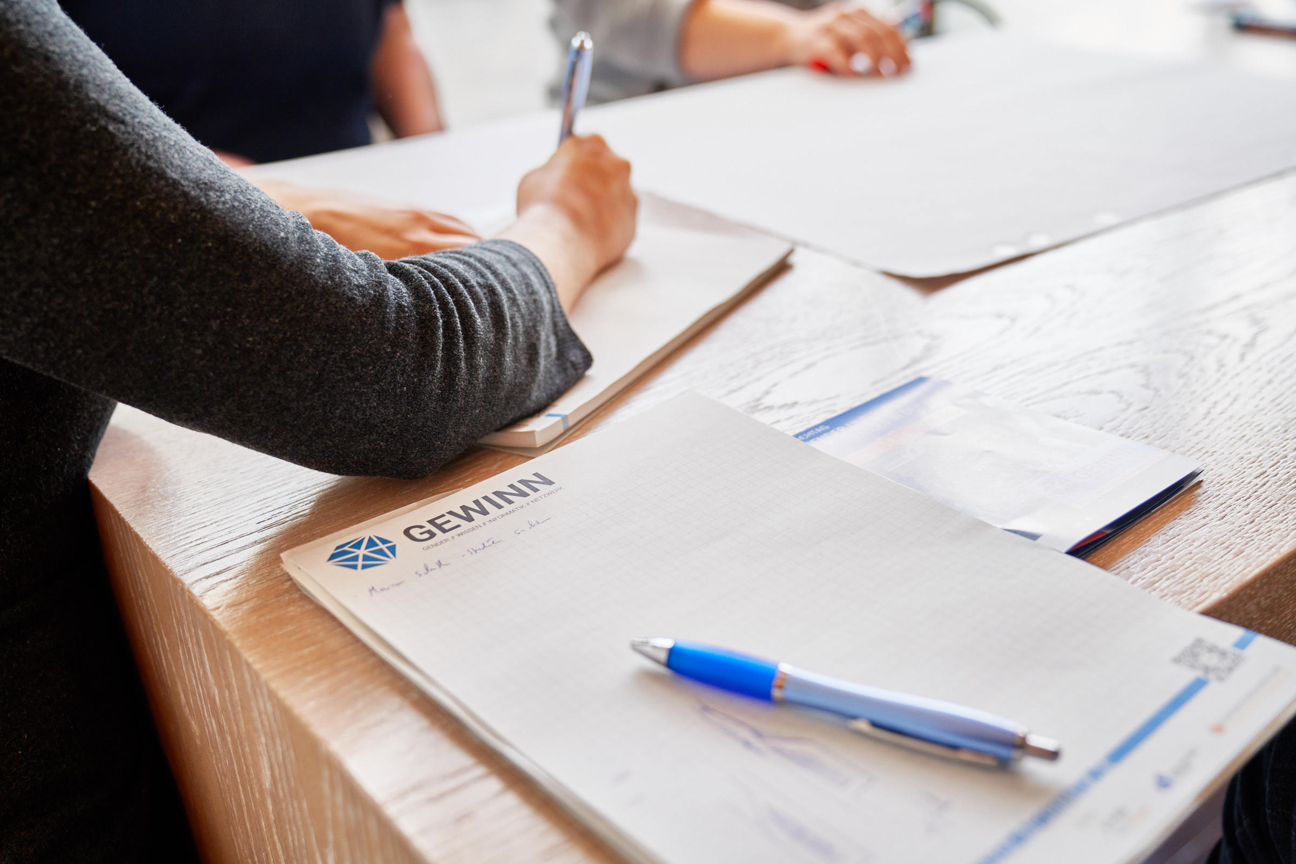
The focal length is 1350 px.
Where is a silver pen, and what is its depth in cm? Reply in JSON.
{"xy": [575, 81], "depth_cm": 79.5}
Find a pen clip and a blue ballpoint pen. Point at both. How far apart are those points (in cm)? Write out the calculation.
Pen clip: pixel (924, 743), depth ≈ 40.8 cm
Blue ballpoint pen: pixel (856, 705), depth ≈ 41.4 cm
Difference in the image plane ≈ 2.2 cm
Depth difference = 41.4 - 40.8 = 0.6 cm
Distance = sqrt(difference in the image plane^2 + depth difference^2) = sqrt(2.2^2 + 0.6^2) = 2.3 cm
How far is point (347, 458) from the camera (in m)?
0.522
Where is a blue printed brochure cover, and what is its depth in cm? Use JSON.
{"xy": [1007, 463], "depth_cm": 54.0}
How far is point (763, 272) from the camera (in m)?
0.731
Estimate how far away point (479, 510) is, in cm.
52.2
